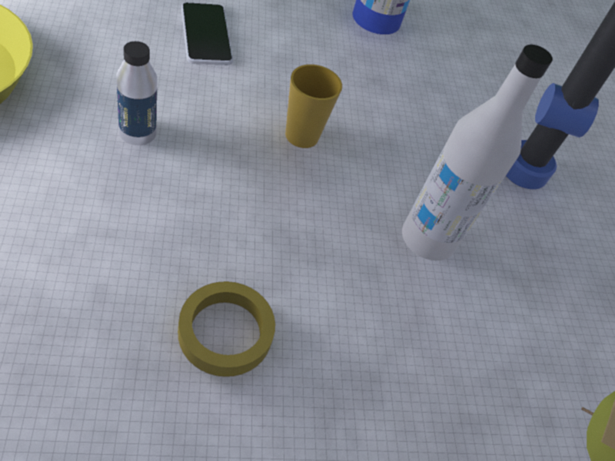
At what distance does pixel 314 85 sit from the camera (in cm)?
88.1

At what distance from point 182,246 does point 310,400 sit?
238 millimetres

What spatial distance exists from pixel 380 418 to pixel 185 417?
205 millimetres

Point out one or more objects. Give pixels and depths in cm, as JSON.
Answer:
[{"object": "bottle", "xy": [137, 95], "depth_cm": 77.9}, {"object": "phone", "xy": [206, 34], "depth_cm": 99.8}, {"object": "cup", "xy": [308, 108], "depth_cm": 83.5}]

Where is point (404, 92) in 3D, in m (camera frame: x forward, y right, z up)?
(1.023, 0.155, 0.219)

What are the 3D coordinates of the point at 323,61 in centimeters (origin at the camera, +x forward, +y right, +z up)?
(102.9, 2.5, 27.1)

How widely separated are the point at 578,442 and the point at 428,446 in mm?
178

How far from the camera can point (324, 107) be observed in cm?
83.6

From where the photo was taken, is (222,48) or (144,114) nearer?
(144,114)

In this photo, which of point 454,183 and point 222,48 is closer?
point 454,183

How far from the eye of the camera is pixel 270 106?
942mm

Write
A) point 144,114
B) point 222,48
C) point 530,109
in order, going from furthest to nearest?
point 530,109, point 222,48, point 144,114

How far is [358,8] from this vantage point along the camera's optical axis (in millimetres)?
1093

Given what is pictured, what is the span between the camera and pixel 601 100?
1.118 metres

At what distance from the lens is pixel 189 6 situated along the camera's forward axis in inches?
40.59

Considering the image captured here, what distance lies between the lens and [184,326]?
0.679 m

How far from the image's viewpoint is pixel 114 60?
93.4 cm

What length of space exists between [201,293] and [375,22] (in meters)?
0.612
